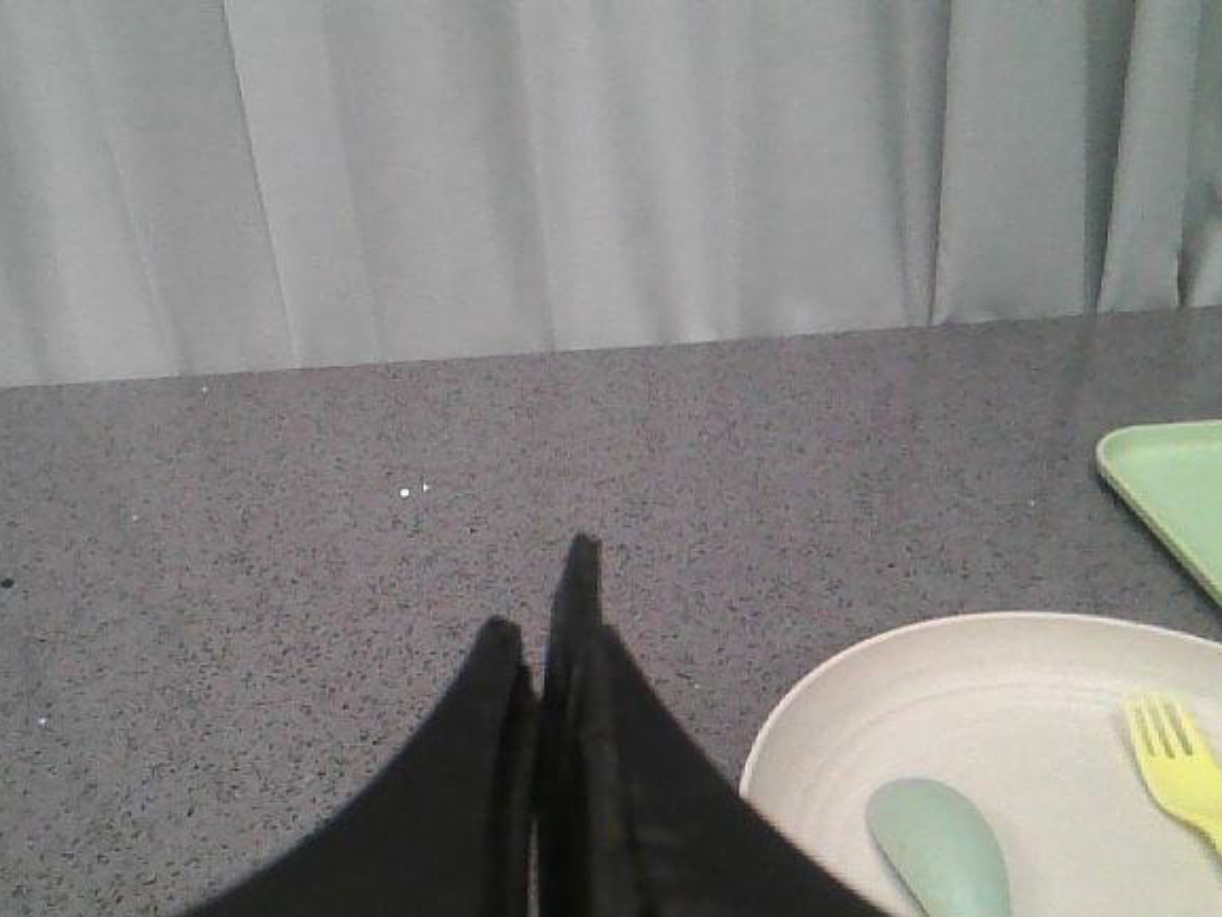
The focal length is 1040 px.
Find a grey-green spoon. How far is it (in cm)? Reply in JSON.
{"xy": [935, 837], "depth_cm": 33.3}
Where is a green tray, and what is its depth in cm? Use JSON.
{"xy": [1172, 471], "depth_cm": 52.1}
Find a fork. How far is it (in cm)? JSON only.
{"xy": [1180, 771], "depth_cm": 35.4}
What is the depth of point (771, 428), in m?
0.603
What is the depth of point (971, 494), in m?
0.526
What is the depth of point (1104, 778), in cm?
36.3
